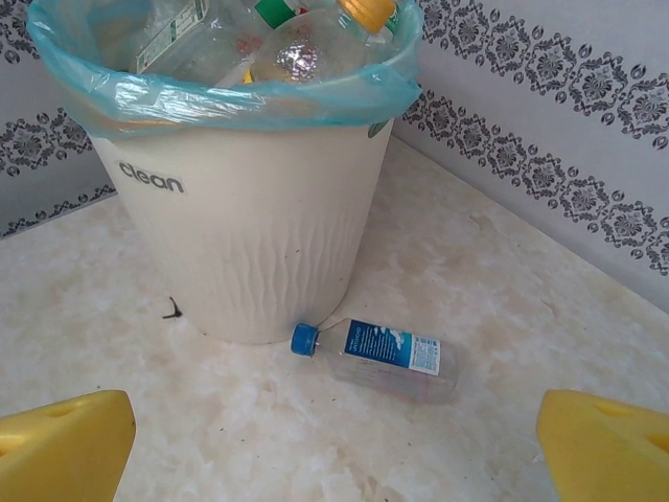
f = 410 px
Relative to the camera, the surface at column 259, row 372 sits at a depth of 17 in.
Relative to the camera, the small dark scrap located at column 177, row 313 sits at a depth of 18 in.
Relative to the camera, the surface at column 275, row 237 sits at a depth of 12 in.
